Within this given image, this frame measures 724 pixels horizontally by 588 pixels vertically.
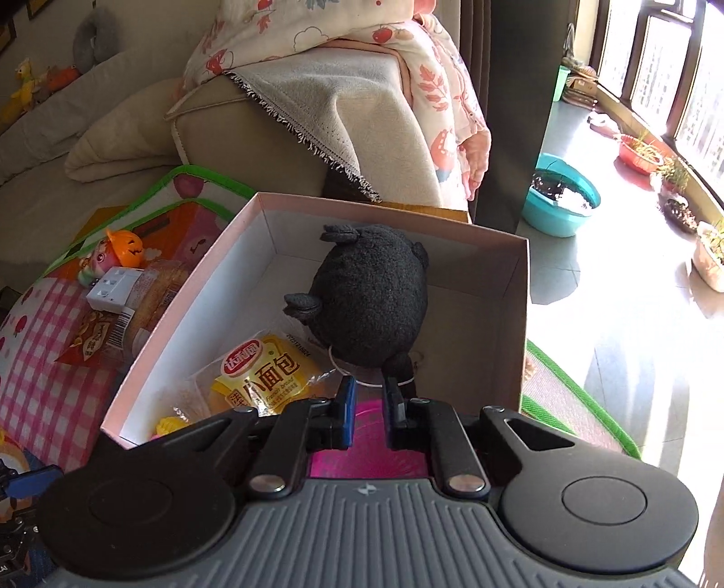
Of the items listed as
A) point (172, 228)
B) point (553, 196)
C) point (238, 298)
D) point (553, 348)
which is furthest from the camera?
point (553, 196)

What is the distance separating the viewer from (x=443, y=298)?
24.2cm

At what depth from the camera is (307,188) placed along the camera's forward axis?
33.4cm

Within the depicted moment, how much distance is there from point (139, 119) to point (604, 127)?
8.301 ft

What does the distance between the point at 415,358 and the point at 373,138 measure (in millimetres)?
181

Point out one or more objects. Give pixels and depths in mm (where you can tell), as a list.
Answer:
- pink cardboard box (181, 308): 179 mm
- black plush toy (371, 302): 175 mm
- pink plastic basket (369, 457)
- teal basin (560, 195): 1026 mm
- yellow bread packet (262, 375): 173 mm

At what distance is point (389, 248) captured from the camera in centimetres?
18.6

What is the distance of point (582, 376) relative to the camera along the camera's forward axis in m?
0.74

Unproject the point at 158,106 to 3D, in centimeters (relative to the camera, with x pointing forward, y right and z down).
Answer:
(48.1, -40.9, -38.9)

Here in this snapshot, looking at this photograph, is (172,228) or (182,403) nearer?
(182,403)

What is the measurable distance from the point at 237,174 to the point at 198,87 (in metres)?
0.13

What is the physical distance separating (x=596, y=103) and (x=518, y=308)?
3.13m

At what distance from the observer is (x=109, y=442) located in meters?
0.17

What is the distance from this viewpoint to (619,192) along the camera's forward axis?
49.54 inches

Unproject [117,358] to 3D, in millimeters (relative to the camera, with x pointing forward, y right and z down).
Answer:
(203, -190, 41)

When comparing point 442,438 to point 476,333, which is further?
point 476,333

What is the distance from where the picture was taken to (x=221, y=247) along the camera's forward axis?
0.20 metres

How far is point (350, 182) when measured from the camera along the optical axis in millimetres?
319
